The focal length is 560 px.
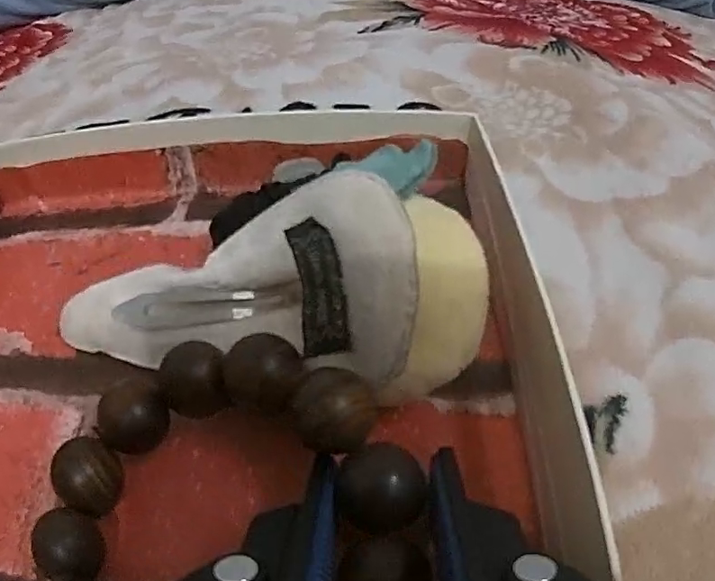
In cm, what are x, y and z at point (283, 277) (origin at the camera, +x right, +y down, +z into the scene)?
(-1.9, -0.3, 14.1)

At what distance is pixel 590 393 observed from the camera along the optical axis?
15.2 cm

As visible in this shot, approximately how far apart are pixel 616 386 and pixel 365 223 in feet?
0.301

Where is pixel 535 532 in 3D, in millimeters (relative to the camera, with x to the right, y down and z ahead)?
(42, 58, 119)

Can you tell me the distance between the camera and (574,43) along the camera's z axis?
1.156 feet

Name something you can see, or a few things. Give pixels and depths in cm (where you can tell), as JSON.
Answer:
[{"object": "plush hair clip", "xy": [287, 279], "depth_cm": 14.0}, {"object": "brown wooden bead bracelet", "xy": [215, 369]}]

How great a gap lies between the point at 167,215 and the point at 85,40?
34.3 cm

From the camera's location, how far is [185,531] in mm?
122

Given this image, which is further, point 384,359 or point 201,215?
point 201,215

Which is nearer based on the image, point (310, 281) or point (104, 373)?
point (310, 281)

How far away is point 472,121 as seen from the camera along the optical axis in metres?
0.205

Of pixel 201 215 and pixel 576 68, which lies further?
pixel 576 68

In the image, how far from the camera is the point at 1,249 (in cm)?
20.4

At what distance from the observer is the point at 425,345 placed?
0.402 feet

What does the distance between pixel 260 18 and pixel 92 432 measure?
0.377 m

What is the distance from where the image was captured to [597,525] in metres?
0.092

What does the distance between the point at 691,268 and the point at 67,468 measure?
21.1 centimetres

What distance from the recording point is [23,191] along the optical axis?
0.727ft
